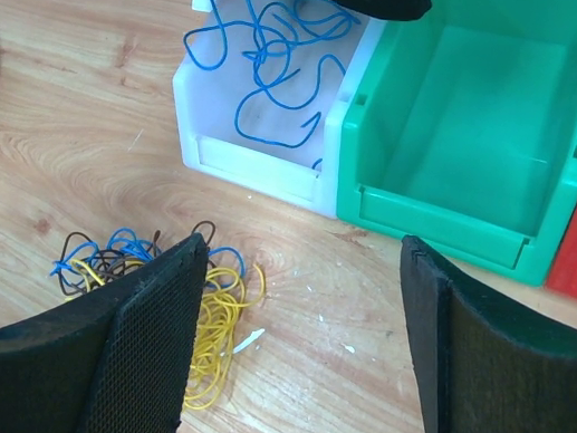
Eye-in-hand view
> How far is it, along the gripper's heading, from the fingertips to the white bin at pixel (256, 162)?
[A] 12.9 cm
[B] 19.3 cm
[A] 12.9 cm
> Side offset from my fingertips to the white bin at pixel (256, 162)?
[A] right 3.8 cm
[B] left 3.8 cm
[B] left 3.8 cm
